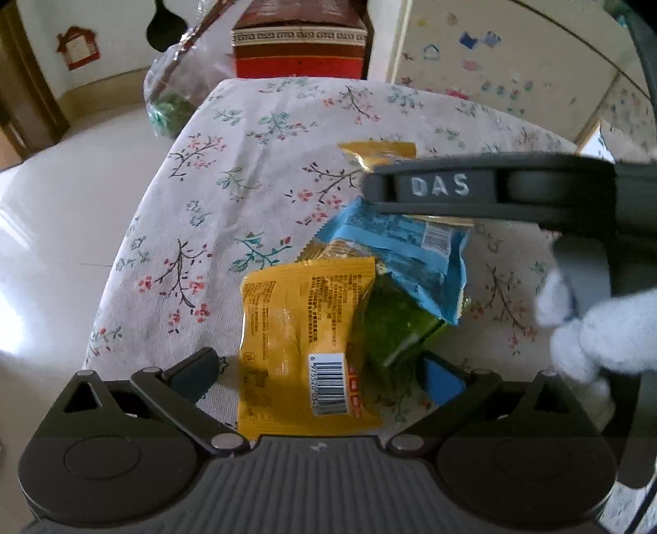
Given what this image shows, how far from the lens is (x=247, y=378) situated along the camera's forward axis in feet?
0.397

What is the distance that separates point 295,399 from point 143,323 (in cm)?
9.9

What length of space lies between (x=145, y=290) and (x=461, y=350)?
182 millimetres

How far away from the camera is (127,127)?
2.100 feet

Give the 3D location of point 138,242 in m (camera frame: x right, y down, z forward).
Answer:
(-0.118, -0.026, 0.174)

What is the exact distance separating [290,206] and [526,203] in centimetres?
14.8

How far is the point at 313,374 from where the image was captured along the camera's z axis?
11.4 cm

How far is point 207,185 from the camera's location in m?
0.194

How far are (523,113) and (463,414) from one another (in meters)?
0.352

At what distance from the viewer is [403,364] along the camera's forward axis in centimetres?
13.8

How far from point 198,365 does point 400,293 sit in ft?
0.308

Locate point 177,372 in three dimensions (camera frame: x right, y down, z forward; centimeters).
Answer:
(-5.2, 3.3, 10.0)

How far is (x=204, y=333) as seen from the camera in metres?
0.151

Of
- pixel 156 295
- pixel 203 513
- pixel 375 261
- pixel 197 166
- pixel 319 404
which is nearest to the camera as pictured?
pixel 203 513

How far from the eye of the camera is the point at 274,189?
193 millimetres

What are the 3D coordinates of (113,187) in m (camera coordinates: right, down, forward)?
(-0.460, -0.213, 0.548)

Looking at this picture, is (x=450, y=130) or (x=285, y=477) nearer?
(x=285, y=477)

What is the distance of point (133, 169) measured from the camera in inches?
22.42

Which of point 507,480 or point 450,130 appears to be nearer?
point 507,480

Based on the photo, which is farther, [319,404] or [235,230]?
[235,230]

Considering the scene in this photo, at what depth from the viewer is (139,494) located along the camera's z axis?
0.125ft

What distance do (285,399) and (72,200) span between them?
75.5cm

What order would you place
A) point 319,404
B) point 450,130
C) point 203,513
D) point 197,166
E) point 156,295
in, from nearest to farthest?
point 203,513
point 319,404
point 156,295
point 197,166
point 450,130
